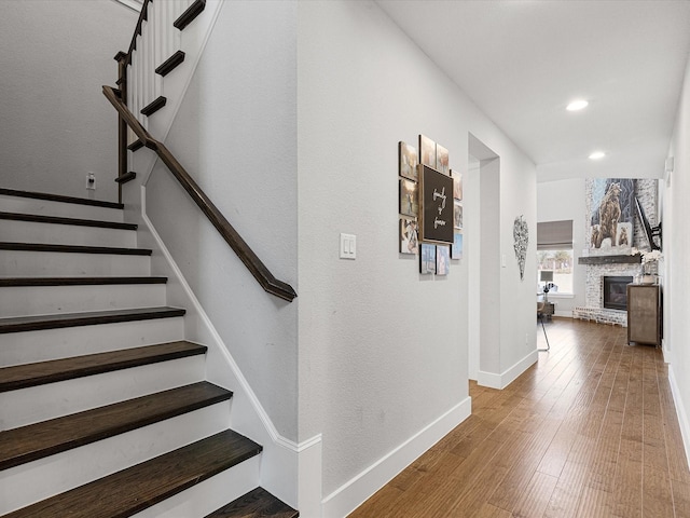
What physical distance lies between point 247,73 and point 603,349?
20.5 feet

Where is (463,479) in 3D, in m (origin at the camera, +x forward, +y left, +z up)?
(2.14, -0.66, -1.23)

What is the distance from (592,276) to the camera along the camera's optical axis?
916 centimetres

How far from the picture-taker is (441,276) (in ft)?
8.79

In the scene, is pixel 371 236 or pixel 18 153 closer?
pixel 371 236

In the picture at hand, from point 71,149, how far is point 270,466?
3.65 metres

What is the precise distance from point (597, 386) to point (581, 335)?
3647 millimetres

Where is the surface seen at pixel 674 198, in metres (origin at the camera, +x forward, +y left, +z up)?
(3.80, -3.28, 0.61)

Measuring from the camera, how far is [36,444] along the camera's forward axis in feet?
4.35

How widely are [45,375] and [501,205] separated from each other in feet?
12.1

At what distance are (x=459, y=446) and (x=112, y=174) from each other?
410 cm

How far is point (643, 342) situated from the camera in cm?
582

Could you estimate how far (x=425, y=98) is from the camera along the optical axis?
2.49 meters

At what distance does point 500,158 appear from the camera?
377 centimetres

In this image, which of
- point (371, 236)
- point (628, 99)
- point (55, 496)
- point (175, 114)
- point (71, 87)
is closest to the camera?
point (55, 496)

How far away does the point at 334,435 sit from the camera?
178 cm

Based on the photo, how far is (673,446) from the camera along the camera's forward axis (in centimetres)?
254

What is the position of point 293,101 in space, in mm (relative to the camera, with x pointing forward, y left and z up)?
(1598, 214, 657)

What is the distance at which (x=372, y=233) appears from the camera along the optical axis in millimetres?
2006

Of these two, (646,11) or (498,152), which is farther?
(498,152)

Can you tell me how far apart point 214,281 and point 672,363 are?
4.69 m

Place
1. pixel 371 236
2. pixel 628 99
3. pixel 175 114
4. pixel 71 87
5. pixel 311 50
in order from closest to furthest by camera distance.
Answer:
pixel 311 50 < pixel 371 236 < pixel 175 114 < pixel 628 99 < pixel 71 87

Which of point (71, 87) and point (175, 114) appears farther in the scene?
point (71, 87)
